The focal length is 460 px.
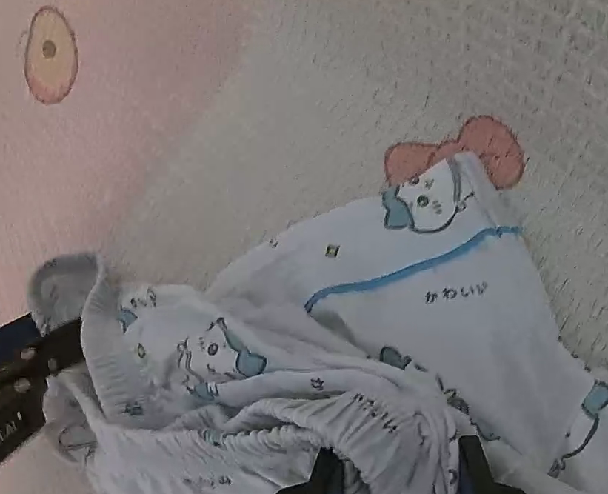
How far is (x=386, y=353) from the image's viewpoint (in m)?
0.16

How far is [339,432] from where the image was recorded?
11.1 cm

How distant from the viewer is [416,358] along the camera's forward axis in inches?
6.08

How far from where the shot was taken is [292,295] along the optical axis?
18.4cm

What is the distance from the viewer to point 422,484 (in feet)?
0.36

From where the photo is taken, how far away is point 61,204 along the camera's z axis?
28.1cm

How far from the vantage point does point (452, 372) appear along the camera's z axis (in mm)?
148

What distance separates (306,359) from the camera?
0.468 feet
